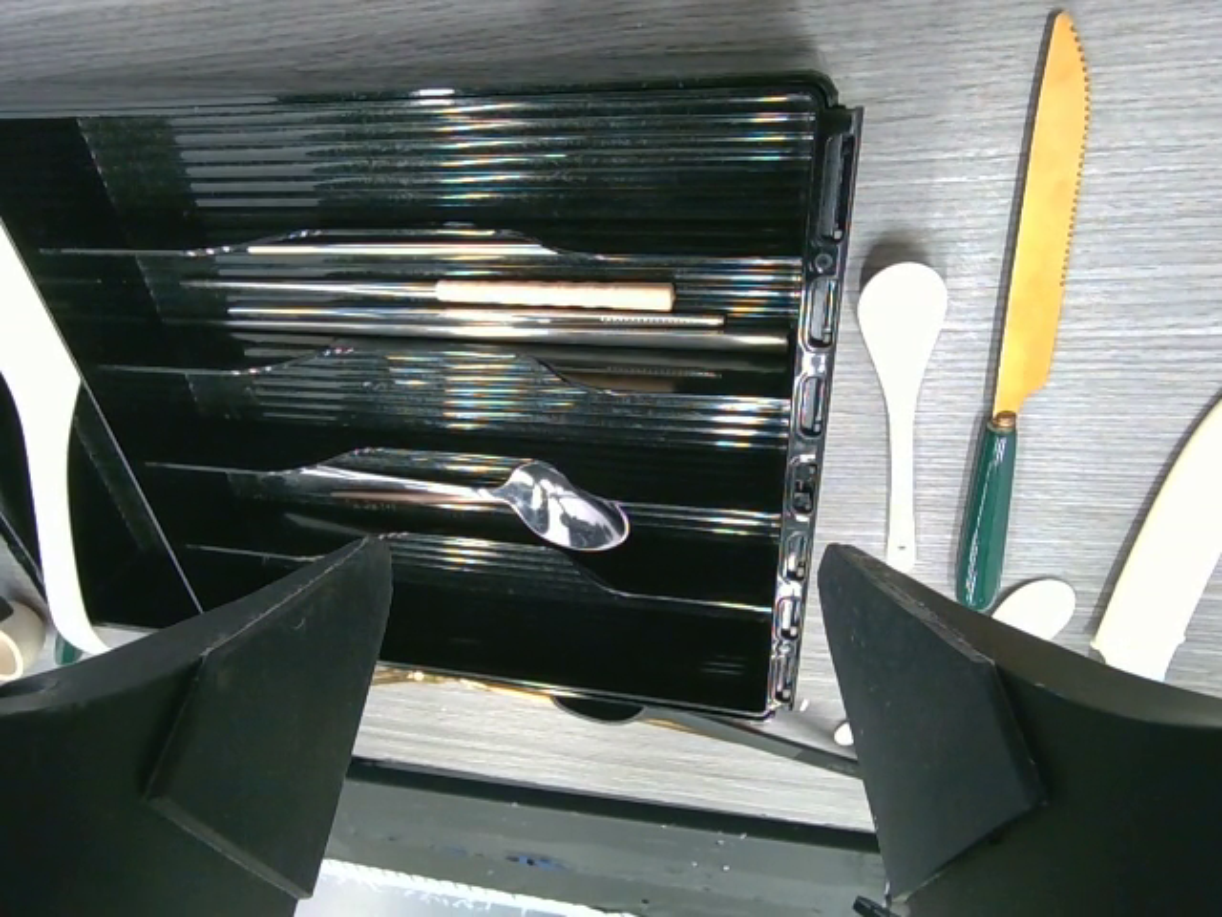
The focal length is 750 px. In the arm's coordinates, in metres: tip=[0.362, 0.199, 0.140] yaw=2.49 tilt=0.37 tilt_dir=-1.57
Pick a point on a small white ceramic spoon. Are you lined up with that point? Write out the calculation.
Small white ceramic spoon: at (902, 306)
Spot straight below the gripper: (686, 329)
Offset right in the picture: about 0.064 m
Offset up in the picture: about 0.014 m
Picture right, in the arm's axes = (cos(yaw), sin(yaw)) = (cos(2.49), sin(2.49)) = (-0.795, 0.606)
Picture up, in the arm's axes = (-sin(yaw), cos(yaw)) = (-0.606, -0.795)
Move = offset right * picture right + offset up * picture up = 0.064 * (-0.795, 0.606) + 0.014 * (-0.606, -0.795) = (-0.059, 0.028) m
New position = tip + move = (0.362, 0.199) + (-0.059, 0.028) = (0.303, 0.227) m
Length of the move = sqrt((-0.059)^2 + 0.028^2) = 0.065 m
Lined up (within 0.02 m)? 0.065 >= 0.02, so no
